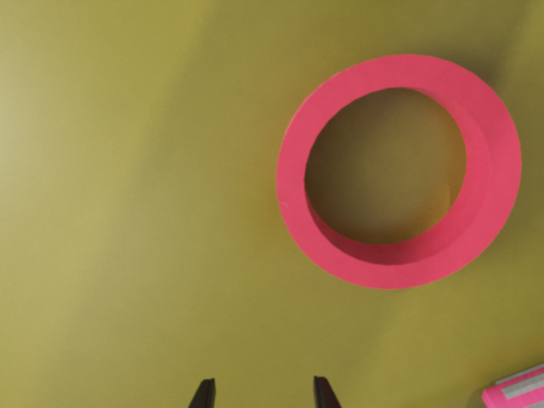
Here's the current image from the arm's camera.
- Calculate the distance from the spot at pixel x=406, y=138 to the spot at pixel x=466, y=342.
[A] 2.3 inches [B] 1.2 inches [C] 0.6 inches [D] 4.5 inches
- D
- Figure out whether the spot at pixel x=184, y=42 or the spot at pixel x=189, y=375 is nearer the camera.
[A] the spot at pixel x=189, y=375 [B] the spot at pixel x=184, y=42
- B
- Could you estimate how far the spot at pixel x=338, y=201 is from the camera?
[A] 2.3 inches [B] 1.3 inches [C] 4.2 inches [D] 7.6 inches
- D
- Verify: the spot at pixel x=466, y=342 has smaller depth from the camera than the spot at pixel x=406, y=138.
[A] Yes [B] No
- B
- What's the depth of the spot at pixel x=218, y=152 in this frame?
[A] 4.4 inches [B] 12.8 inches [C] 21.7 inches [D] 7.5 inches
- D
